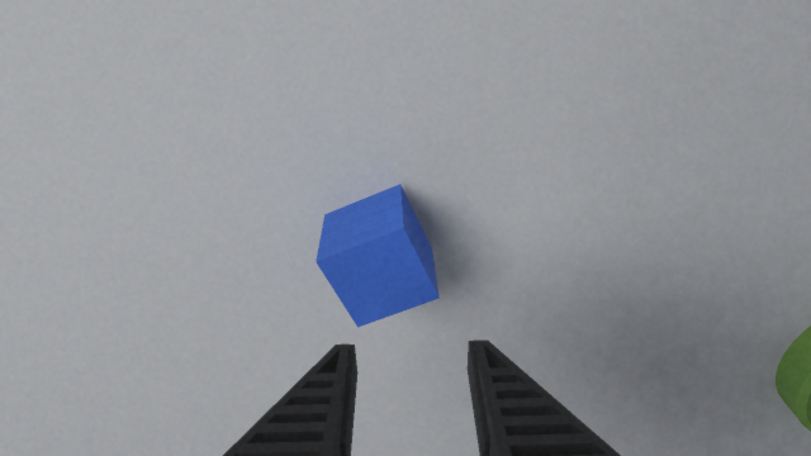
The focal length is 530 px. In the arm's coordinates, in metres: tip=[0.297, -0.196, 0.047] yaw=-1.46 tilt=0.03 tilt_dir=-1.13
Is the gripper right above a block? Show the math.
Block: pixel (378, 257)
Spot straight below the gripper: (404, 250)
Error right in the image ≈ -0.009 m
Error up in the image ≈ -0.003 m
Image right, in the arm's axes = (cos(yaw), sin(yaw)) = (cos(-1.46), sin(-1.46)) = (0.111, -0.994)
Image up, in the arm's axes = (-sin(yaw), cos(yaw)) = (0.994, 0.111)
Move = error right × image right + error up × image up = -0.009 × (0.111, -0.994) + (-0.003) × (0.994, 0.111) = (-0.004, 0.009) m
Goal = tip + move = (0.297, -0.196) + (-0.004, 0.009) = (0.293, -0.187) m
Distance to move = √((-0.004)² + 0.009²) = 0.010 m
Lined up (within 0.02 m)? 0.010 < 0.02, so yes
